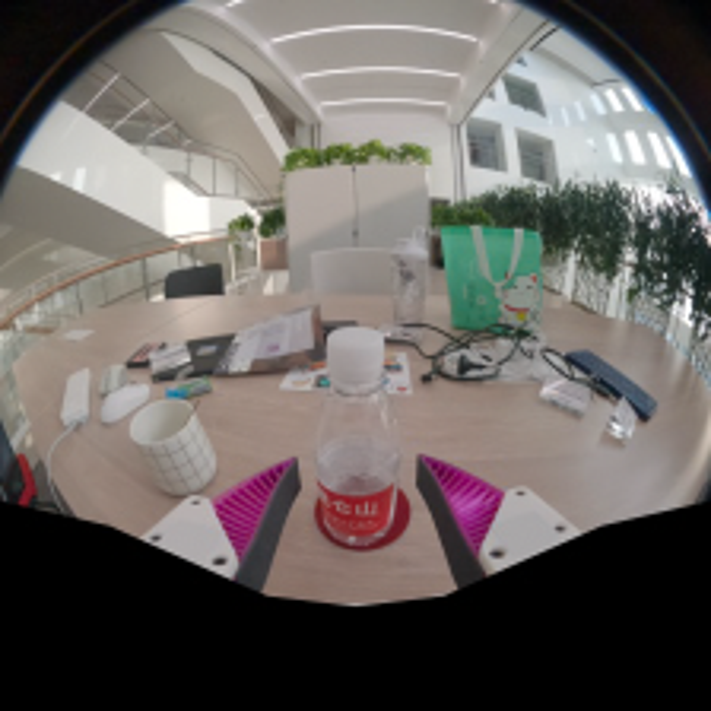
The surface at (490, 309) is six centimetres above the table.
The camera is twenty-three centimetres above the table.
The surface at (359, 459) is twelve centimetres above the table.
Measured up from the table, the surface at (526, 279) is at fifteen centimetres.
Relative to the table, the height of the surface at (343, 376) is sixteen centimetres.
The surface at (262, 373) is zero centimetres above the table.
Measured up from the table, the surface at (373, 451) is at twelve centimetres.
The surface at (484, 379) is zero centimetres above the table.
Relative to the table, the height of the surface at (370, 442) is thirteen centimetres.
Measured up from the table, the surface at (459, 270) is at fourteen centimetres.
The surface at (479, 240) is twenty-two centimetres above the table.
